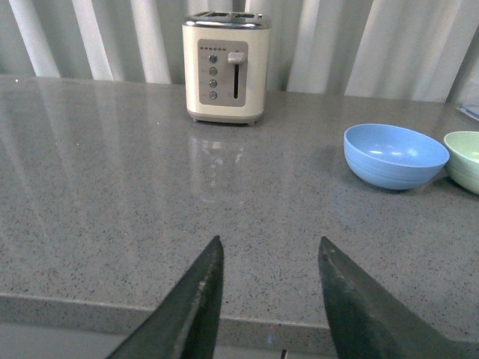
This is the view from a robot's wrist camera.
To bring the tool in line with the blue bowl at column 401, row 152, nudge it right.
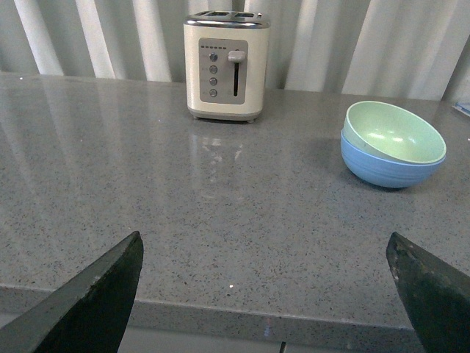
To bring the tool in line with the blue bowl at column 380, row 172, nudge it right.
